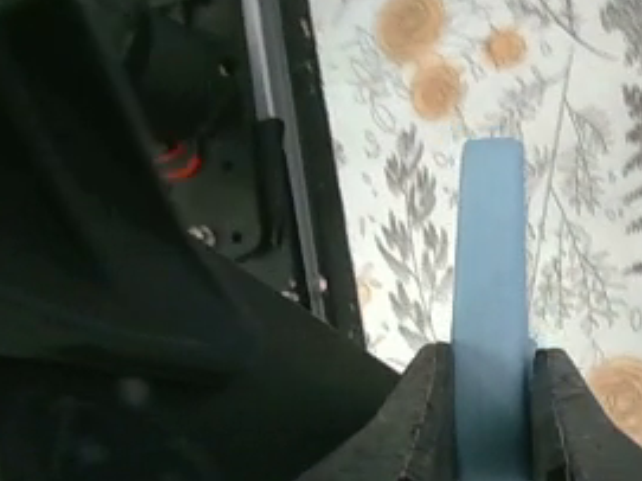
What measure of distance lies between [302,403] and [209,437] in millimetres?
25

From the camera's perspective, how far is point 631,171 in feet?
1.244

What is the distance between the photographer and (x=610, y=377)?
367mm

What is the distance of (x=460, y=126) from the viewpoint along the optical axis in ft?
1.420

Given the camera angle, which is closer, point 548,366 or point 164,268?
point 548,366

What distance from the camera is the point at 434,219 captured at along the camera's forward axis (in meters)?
0.431

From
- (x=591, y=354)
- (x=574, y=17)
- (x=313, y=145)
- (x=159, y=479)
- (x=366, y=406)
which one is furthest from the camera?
(x=313, y=145)

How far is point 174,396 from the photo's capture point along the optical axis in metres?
0.172

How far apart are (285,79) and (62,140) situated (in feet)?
1.132

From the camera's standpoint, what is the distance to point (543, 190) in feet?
1.317

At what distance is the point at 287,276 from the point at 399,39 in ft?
0.426

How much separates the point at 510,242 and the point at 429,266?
272 millimetres

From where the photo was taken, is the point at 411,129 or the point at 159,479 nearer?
the point at 159,479

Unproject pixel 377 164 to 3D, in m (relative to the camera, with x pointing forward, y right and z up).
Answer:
(0.455, 0.028, 0.037)

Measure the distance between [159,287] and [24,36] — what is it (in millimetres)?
47

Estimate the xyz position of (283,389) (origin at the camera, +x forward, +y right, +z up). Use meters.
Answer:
(0.189, -0.007, -0.030)

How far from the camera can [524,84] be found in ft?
1.369

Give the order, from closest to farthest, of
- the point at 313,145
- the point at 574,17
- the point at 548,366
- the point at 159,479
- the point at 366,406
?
the point at 548,366 < the point at 159,479 < the point at 366,406 < the point at 574,17 < the point at 313,145

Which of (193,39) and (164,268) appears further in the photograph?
(193,39)

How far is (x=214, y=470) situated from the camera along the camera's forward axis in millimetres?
171

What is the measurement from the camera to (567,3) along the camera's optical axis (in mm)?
413

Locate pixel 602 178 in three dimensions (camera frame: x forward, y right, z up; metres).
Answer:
(0.386, 0.121, 0.027)
